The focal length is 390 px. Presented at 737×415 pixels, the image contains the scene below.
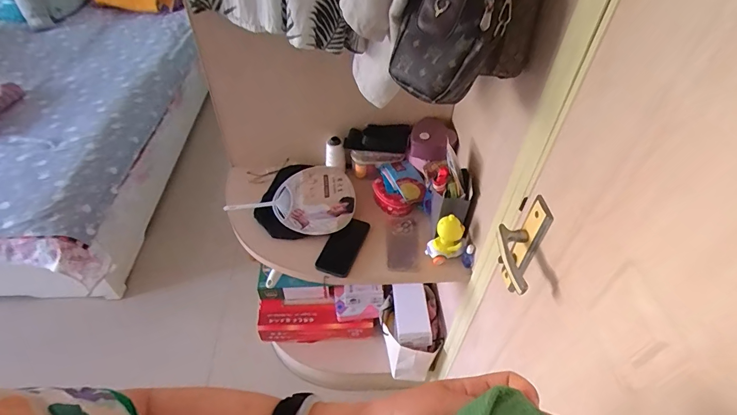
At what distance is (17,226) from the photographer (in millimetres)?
1188

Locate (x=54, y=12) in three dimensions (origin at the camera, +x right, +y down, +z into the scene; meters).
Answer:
(-1.460, -0.908, 1.825)

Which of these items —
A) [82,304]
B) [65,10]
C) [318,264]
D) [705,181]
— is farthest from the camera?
[65,10]

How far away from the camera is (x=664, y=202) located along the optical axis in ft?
1.186

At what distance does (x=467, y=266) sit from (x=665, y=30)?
2.004ft

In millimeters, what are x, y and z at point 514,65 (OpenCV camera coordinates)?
(226, -219, 607)

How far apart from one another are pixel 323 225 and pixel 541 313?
19.53 inches

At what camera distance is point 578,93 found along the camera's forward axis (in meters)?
0.485

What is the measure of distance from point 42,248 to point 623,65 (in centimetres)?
147.4

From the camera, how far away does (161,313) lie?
5.380ft

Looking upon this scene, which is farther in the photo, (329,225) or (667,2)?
(329,225)

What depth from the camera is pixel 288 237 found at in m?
0.918

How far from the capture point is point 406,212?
966 mm

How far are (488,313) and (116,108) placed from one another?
1.584 metres

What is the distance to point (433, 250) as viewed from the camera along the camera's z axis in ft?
2.871

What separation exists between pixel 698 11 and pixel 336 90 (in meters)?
1.140

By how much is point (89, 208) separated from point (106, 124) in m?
0.435

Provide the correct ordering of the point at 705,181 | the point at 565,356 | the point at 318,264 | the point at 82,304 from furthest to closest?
the point at 82,304, the point at 318,264, the point at 565,356, the point at 705,181

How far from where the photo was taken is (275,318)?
4.070ft

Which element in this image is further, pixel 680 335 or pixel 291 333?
pixel 291 333

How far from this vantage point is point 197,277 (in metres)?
1.697

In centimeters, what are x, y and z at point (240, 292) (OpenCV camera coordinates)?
(-55.4, 36.8, 170.3)
